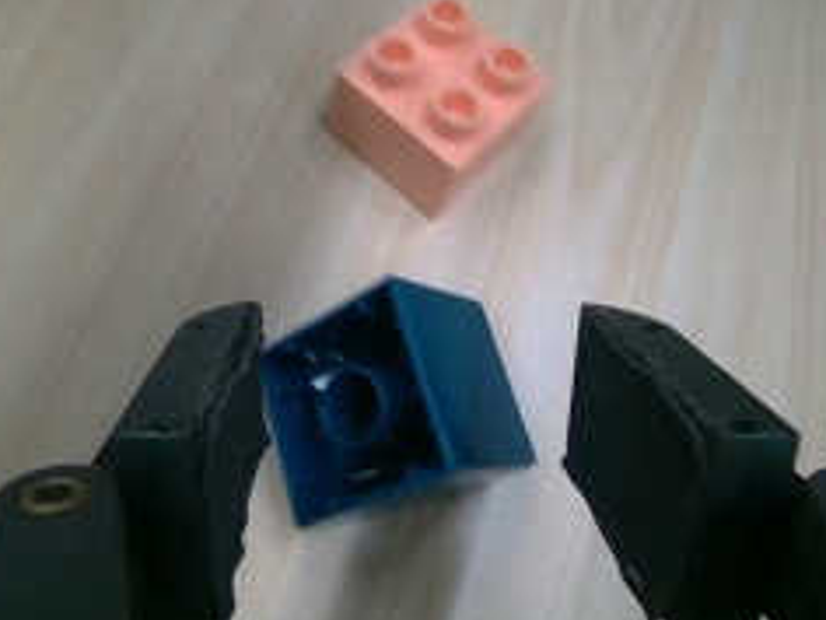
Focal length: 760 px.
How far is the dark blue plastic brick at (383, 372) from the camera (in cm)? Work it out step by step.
Physical size ≈ 3.1 cm
Edges: (363, 296), (416, 492)
Size in pixels = sqrt((416 - 363)^2 + (492 - 296)^2) = 203 px
Distance from the camera = focal length * physical size / size in pixels = 760 * 3.1 / 203 = 11.6 cm
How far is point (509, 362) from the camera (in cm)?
15.0
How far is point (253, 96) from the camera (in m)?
0.17
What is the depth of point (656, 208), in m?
0.17
